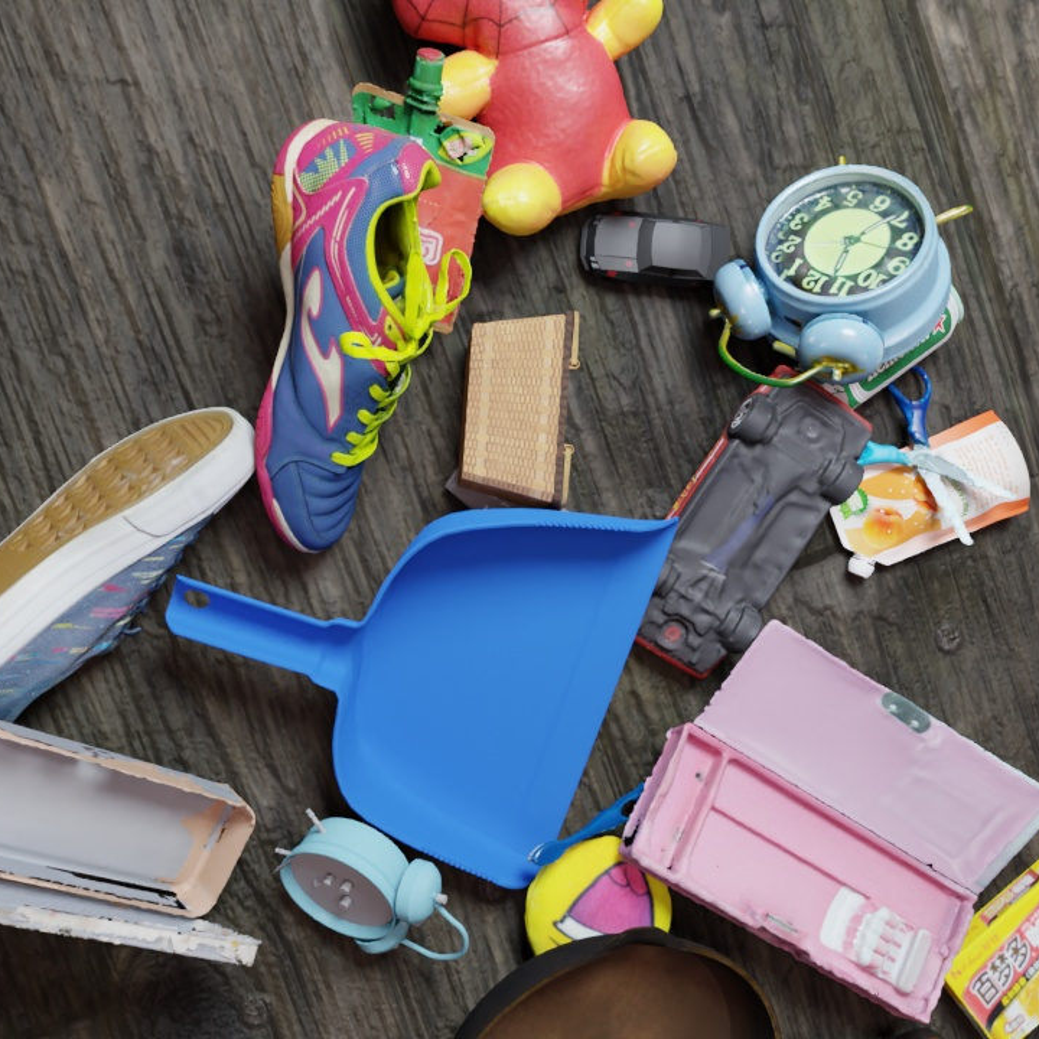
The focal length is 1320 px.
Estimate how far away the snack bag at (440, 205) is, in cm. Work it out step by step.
Opposite edges: (359, 83), (449, 266)
Real span: about 11.2 cm
Apparent span = sqrt((449 - 359)^2 + (266 - 83)^2) = 204 px
Distance from the camera = focal length * real span / apparent span = 1320 * 11.2 / 204 = 72.5 cm
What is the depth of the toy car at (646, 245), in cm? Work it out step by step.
Opposite edges: (580, 242), (732, 257)
Real span: about 9.2 cm
Apparent span = sqrt((732 - 580)^2 + (257 - 242)^2) = 153 px
Distance from the camera = focal length * real span / apparent span = 1320 * 9.2 / 153 = 79.4 cm
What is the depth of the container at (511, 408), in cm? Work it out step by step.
Opposite edges: (526, 317), (511, 503)
Real span: about 10.8 cm
Apparent span = sqrt((526 - 511)^2 + (503 - 317)^2) = 187 px
Distance from the camera = focal length * real span / apparent span = 1320 * 10.8 / 187 = 76.2 cm
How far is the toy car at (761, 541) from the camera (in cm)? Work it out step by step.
Opposite edges: (830, 394), (657, 656)
Real span: about 19.0 cm
Apparent span = sqrt((830 - 657)^2 + (656 - 394)^2) = 314 px
Distance from the camera = focal length * real span / apparent span = 1320 * 19.0 / 314 = 79.9 cm
